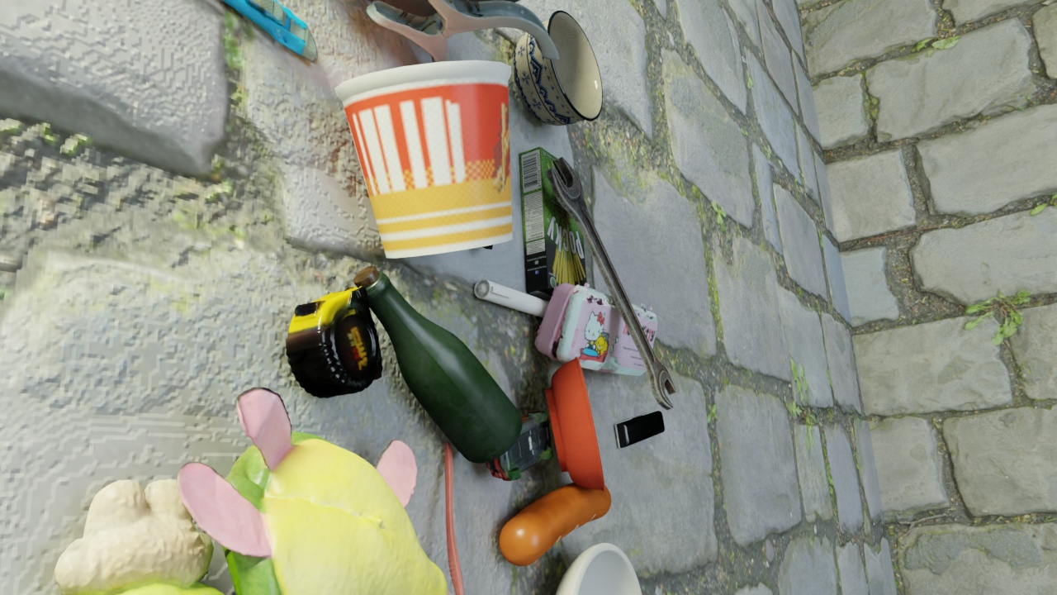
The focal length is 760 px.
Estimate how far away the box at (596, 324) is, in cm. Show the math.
Edge pixels: (544, 311), (653, 342)
True size ~ 11.7 cm
Size in the image = sqrt((653 - 544)**2 + (342 - 311)**2) = 113 px
Depth = focal length * true size / size in the image = 760 * 11.7 / 113 = 78.7 cm
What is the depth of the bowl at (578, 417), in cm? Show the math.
Edge pixels: (562, 365), (586, 488)
True size ~ 11.4 cm
Size in the image = sqrt((586 - 562)**2 + (488 - 365)**2) = 125 px
Depth = focal length * true size / size in the image = 760 * 11.4 / 125 = 69.3 cm
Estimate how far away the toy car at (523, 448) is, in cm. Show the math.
Edge pixels: (547, 414), (497, 478)
True size ~ 6.8 cm
Size in the image = sqrt((547 - 497)**2 + (478 - 414)**2) = 81 px
Depth = focal length * true size / size in the image = 760 * 6.8 / 81 = 63.8 cm
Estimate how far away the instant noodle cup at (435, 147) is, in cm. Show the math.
Edge pixels: (423, 64), (423, 256)
True size ~ 13.9 cm
Size in the image = 256 - 64 = 192 px
Depth = focal length * true size / size in the image = 760 * 13.9 / 192 = 55.0 cm
